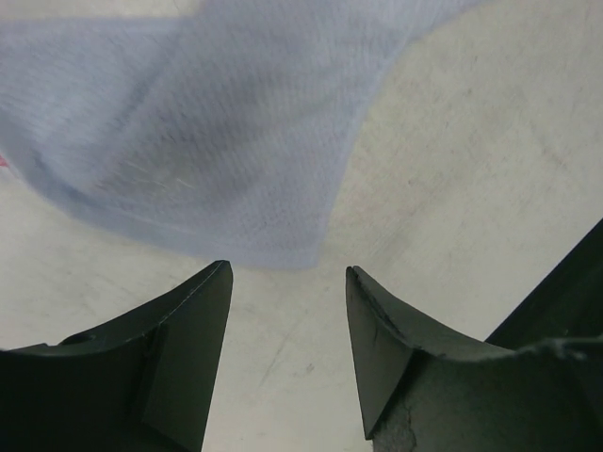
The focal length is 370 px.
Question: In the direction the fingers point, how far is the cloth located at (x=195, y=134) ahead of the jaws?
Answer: 3.5 in

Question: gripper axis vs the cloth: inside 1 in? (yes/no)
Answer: no

